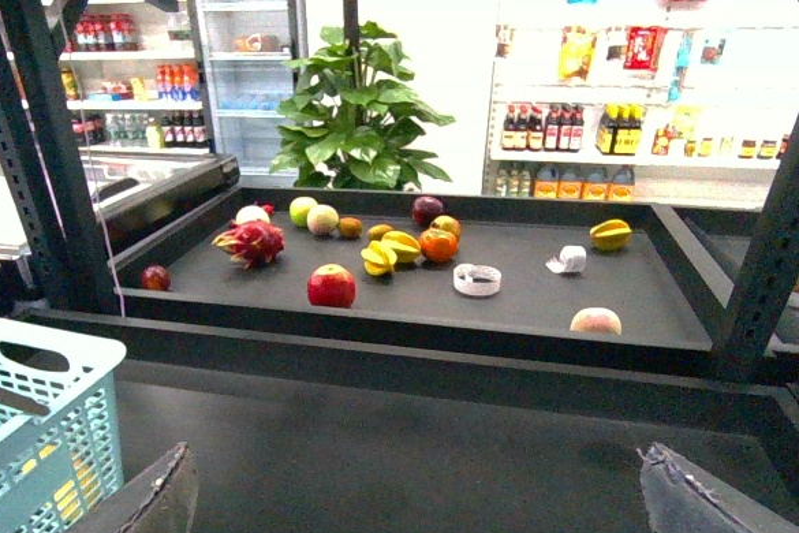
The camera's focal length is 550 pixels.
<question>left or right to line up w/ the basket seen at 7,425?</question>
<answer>left</answer>
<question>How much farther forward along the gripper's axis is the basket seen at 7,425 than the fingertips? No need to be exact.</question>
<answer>approximately 0.25 m</answer>
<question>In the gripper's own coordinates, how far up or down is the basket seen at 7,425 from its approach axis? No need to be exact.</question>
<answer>0.20 m down</answer>
